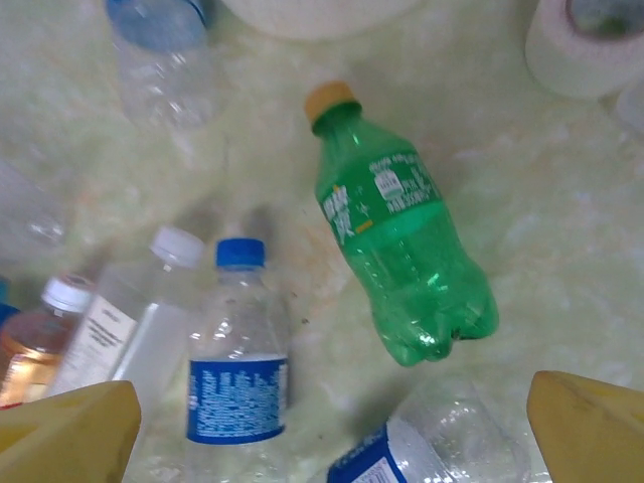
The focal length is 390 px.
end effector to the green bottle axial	99 mm
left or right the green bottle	right
